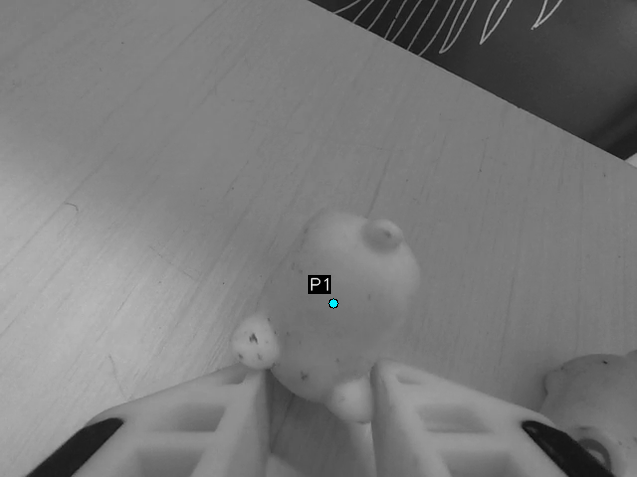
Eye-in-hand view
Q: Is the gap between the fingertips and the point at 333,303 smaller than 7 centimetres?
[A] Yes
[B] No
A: A
